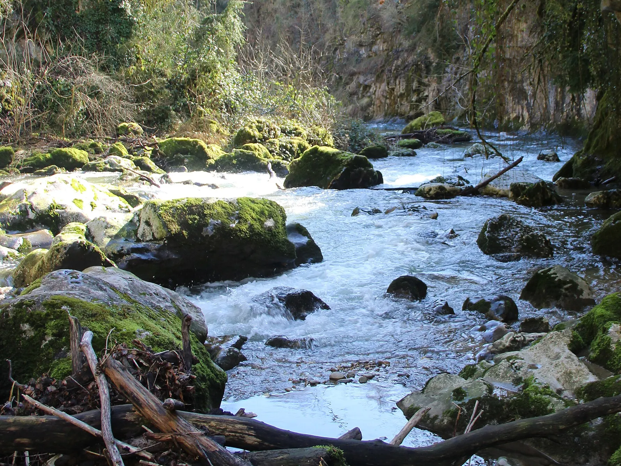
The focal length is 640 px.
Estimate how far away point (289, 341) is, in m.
5.168
